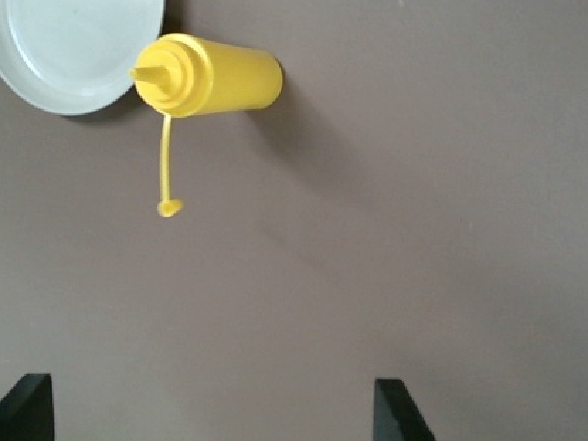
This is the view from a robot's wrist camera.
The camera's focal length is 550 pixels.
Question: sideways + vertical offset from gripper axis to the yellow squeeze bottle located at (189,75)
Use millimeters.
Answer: 26 mm left, 108 mm up

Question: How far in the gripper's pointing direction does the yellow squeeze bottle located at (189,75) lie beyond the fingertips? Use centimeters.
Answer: about 17.3 cm

